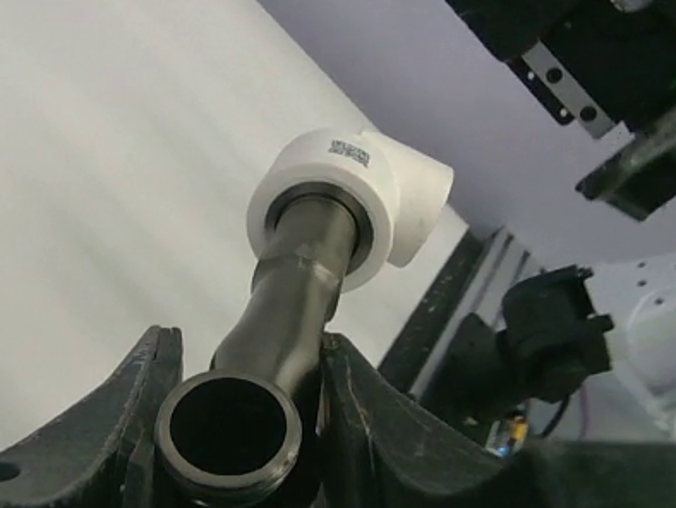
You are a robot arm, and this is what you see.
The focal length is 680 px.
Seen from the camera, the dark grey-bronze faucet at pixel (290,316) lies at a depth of 13cm.
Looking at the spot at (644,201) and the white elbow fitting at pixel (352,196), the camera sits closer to the white elbow fitting at pixel (352,196).
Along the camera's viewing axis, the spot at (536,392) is 56cm out.
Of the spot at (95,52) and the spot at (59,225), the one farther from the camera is the spot at (95,52).
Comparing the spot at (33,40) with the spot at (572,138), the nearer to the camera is the spot at (33,40).
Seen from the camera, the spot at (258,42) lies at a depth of 76cm.
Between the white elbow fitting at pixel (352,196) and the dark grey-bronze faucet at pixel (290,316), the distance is 5cm.
